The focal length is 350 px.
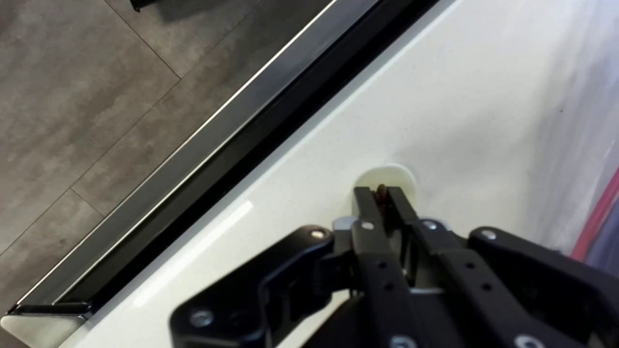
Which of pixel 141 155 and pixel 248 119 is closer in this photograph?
pixel 248 119

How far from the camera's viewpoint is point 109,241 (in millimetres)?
238

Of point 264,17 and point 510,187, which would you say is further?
point 264,17

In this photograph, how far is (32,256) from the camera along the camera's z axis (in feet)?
3.614

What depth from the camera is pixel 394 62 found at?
0.566 feet

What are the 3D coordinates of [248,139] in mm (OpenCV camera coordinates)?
(-41, -23, 227)

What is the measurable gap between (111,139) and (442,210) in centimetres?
107.4

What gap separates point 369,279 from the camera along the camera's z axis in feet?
0.298

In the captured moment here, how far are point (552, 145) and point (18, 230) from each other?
4.485 feet

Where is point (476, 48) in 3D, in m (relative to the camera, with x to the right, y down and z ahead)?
(0.081, -0.062, 0.174)

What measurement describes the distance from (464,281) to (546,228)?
0.150 meters

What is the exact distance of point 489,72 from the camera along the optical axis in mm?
177

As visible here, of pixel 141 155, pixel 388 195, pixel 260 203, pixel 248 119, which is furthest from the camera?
pixel 141 155

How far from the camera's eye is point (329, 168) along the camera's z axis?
0.603ft

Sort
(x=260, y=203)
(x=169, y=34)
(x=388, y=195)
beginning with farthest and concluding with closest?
(x=169, y=34) → (x=260, y=203) → (x=388, y=195)

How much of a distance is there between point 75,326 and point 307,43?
0.246 metres

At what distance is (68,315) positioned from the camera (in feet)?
0.798

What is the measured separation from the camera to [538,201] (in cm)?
19.9

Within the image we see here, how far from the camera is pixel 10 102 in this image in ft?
3.253

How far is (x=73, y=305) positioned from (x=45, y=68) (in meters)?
0.996

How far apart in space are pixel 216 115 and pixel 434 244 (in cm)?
15.7

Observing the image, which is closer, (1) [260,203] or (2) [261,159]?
(1) [260,203]

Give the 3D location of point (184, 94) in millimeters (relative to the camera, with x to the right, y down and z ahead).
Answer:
(-369, -233, 1023)
